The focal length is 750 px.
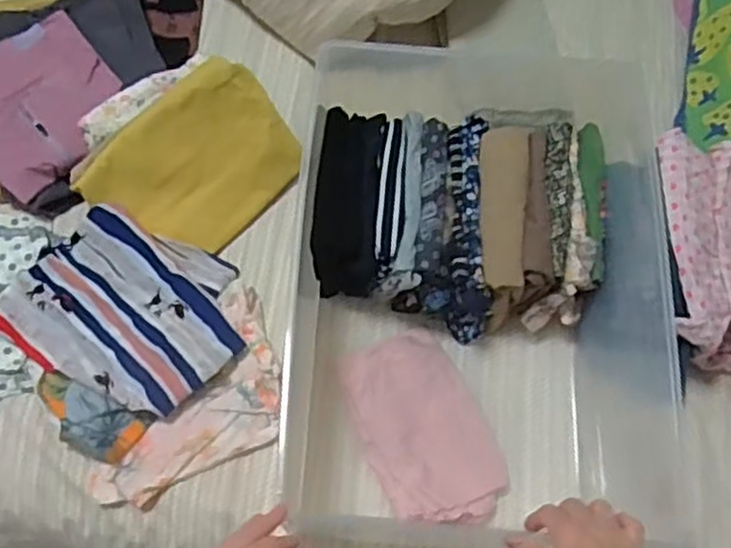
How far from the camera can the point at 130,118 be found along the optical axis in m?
0.902

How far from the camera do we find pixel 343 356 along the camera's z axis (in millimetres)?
894

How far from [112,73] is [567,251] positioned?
2.008 ft

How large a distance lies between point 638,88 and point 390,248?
33.6 cm

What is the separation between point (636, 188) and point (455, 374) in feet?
0.967

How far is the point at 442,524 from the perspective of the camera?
32.76 inches

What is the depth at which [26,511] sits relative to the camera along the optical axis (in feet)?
2.823

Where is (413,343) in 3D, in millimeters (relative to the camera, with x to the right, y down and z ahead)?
(59, 85, 917)

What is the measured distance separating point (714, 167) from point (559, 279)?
0.217m

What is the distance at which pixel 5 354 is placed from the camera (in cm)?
86.0

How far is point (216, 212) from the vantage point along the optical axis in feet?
3.078

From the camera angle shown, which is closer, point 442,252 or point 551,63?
point 442,252

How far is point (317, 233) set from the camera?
0.852 metres

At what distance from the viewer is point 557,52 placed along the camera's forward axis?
3.469 feet

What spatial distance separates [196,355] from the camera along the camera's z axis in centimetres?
84.4

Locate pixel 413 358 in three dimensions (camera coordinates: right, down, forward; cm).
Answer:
(5.7, 10.2, 89.8)

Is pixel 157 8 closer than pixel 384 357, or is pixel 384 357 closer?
pixel 384 357

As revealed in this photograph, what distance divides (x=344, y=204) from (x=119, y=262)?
0.925 ft

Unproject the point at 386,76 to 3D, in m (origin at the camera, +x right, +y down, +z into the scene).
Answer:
(0.028, -0.260, 0.983)

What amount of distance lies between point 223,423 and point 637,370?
1.601ft
